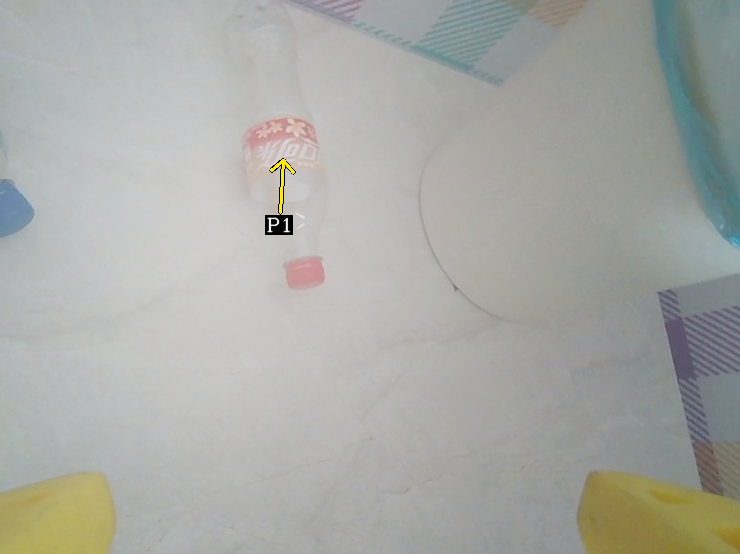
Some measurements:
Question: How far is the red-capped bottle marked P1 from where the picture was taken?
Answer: I'd say 377 mm.

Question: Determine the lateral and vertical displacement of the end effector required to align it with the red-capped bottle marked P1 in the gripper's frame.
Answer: Needs 44 mm to the left and 7 mm up to point at the red-capped bottle marked P1.

